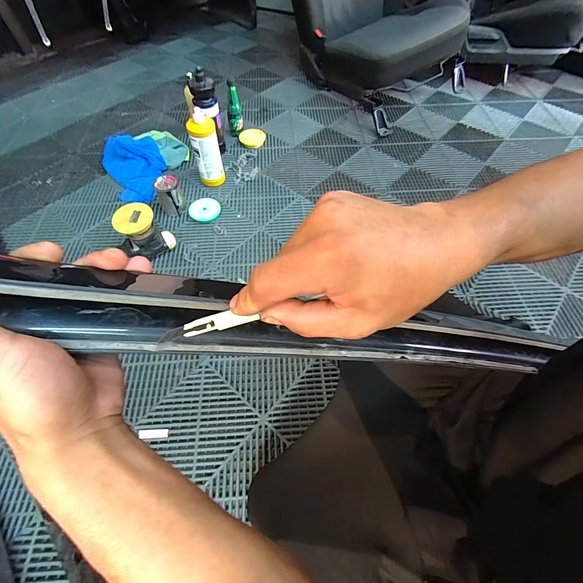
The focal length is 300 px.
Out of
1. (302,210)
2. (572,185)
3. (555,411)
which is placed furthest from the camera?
(302,210)

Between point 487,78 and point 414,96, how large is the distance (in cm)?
34.7

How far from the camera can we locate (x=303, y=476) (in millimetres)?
438

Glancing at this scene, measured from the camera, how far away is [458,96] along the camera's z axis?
1.28m

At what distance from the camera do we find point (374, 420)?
43.1 centimetres

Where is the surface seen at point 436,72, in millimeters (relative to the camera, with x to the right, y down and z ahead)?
(548, -826, 1135)

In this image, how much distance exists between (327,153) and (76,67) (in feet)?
4.17

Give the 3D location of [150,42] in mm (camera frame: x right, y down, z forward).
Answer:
(-755, -1333, 1608)

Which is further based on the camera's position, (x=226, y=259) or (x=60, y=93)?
(x=60, y=93)

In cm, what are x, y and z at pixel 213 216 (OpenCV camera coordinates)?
(-24.6, -23.6, 95.2)

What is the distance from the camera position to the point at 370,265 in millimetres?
151

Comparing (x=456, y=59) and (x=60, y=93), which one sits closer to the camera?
(x=456, y=59)

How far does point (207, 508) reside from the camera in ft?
0.62

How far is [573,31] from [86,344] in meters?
1.75

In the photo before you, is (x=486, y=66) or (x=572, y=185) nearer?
(x=572, y=185)

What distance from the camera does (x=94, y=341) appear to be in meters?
0.19

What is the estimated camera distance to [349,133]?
1.19m

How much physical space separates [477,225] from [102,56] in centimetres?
202.2

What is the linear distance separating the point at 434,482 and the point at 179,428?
50.7 centimetres

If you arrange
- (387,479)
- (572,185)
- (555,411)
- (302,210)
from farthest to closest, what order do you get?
(302,210) → (387,479) → (555,411) → (572,185)

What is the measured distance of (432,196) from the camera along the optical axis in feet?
3.33

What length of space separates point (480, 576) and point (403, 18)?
62.84 inches

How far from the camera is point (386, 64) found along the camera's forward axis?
100.3 cm
